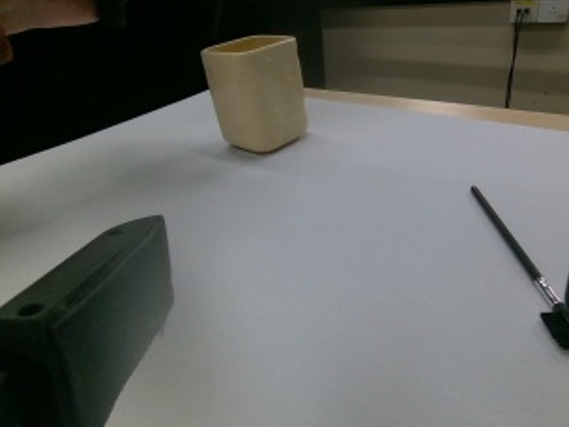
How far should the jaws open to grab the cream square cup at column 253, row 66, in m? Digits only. 0.100
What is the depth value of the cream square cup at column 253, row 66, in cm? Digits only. 39.7
